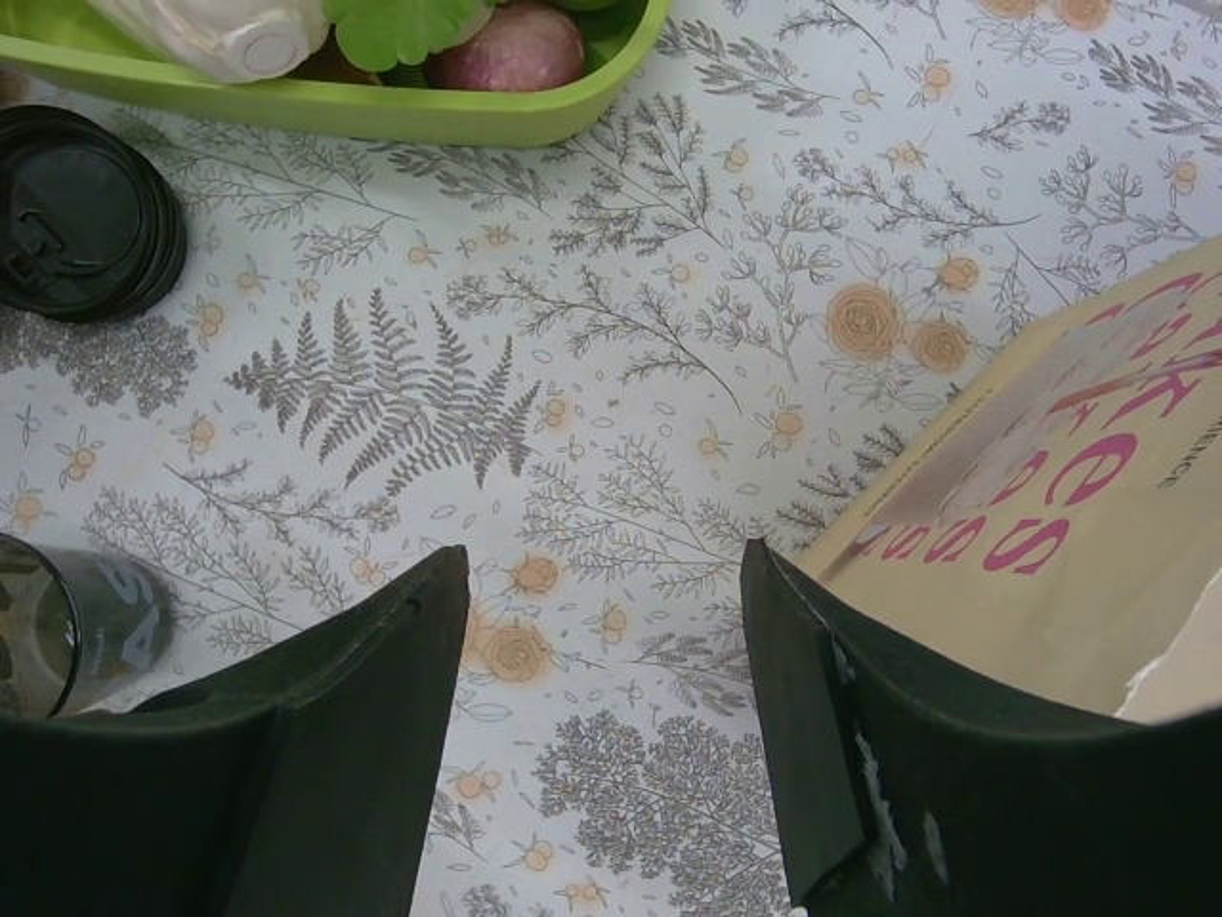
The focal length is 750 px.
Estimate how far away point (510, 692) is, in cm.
36.6
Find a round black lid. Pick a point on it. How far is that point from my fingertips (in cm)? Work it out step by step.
Where the fingertips would meet: at (604, 563), depth ≈ 14.9 cm
Round black lid: at (90, 218), depth ≈ 34.8 cm
Forward = object depth − fingertip depth = 34.8 − 14.9 = 19.9 cm
Right of the fingertips ≈ -24.3 cm
Down from the fingertips ≈ -13.5 cm
Distance = √(forward² + right² + down²) = √(19.9² + (-24.3)² + (-13.5)²) = 34.2 cm
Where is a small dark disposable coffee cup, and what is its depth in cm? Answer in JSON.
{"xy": [86, 621], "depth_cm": 28.0}
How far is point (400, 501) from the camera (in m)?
0.373
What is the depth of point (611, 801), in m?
0.363
